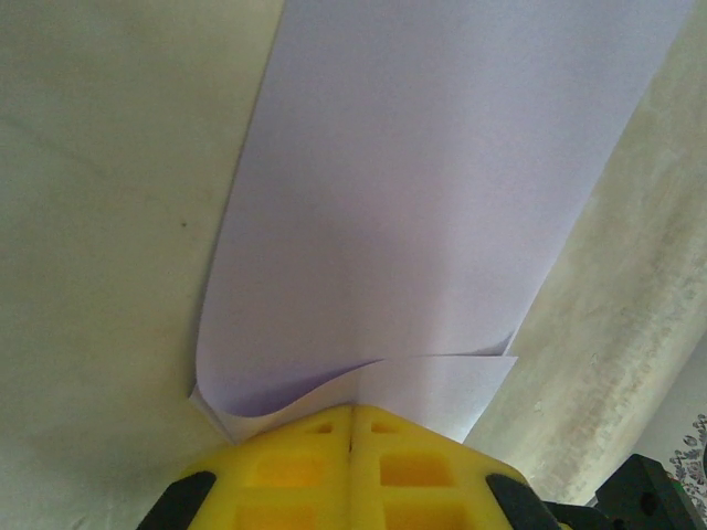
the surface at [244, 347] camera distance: 67 mm.
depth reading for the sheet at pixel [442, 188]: 81 mm.
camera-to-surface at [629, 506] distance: 137 mm.
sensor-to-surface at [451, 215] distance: 87 mm.
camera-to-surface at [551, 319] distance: 151 mm.
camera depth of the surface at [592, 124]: 108 mm.
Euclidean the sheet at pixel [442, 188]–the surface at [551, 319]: 94 mm.
